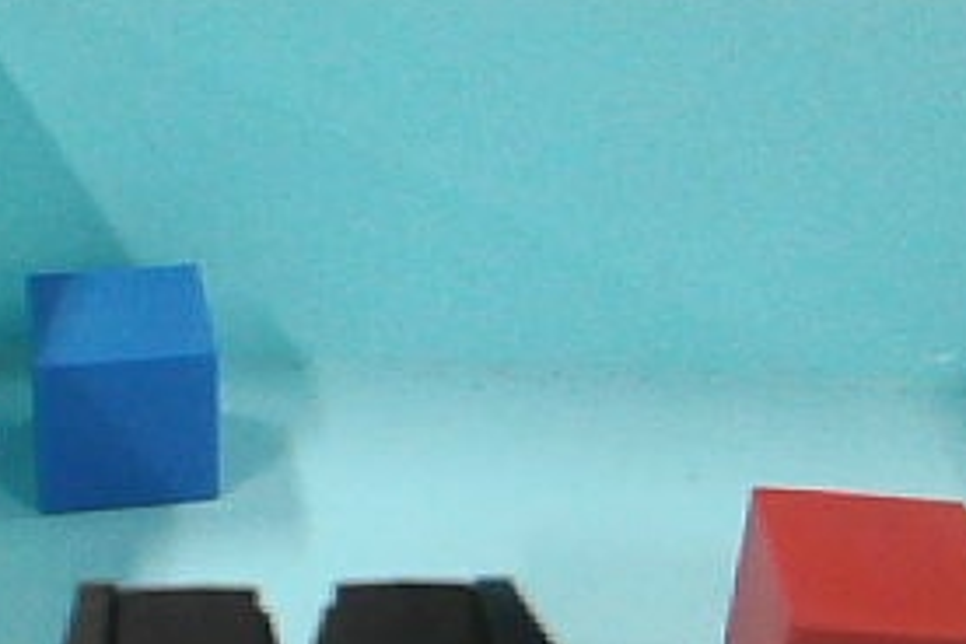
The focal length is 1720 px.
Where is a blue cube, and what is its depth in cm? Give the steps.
Location: (124, 379)
Endpoints: (119, 267), (131, 504)
Size in the image = √((131 − 119)² + (504 − 267)²) = 237 px
Physical size ≈ 4.8 cm
Distance = focal length × physical size / size in the image = 1720 × 4.8 / 237 = 34.8 cm
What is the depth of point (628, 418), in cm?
36.6
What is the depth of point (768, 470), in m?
0.351
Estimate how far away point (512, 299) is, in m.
0.377
